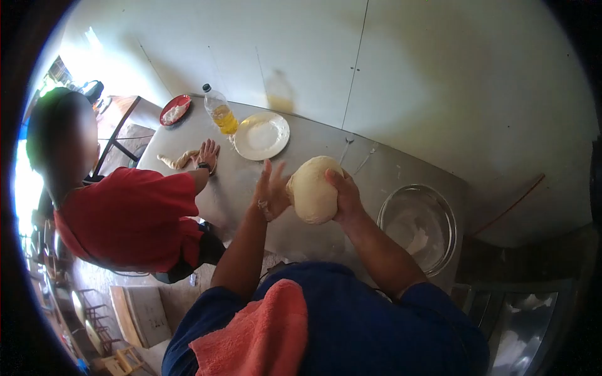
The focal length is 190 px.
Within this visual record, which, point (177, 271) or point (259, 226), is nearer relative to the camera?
point (259, 226)

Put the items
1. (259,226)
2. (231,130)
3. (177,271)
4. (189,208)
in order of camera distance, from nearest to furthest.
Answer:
(259,226) → (189,208) → (177,271) → (231,130)

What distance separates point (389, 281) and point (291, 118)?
2.462 ft

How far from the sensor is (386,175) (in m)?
0.797

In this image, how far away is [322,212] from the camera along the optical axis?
38.6cm

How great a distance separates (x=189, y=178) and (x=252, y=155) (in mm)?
355

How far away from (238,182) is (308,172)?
21.22 inches

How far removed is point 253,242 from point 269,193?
11.8cm

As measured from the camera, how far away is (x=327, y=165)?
1.208ft

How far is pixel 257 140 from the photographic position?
0.827m

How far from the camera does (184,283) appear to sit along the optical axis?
1.319 m

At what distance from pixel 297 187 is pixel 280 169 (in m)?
0.130

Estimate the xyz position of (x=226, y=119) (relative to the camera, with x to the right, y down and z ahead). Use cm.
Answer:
(-36.2, -28.3, 74.0)

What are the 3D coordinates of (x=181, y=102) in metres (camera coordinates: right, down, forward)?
(-0.808, -0.517, 0.924)

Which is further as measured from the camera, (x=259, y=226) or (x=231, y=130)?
(x=231, y=130)

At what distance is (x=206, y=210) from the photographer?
29.04 inches

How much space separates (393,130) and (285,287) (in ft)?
2.184

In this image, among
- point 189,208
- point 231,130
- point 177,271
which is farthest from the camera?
point 231,130

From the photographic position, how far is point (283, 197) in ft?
1.615

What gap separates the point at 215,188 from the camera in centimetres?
81.6

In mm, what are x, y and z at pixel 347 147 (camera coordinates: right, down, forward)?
(160, -166, 826)

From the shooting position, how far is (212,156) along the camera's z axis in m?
0.785
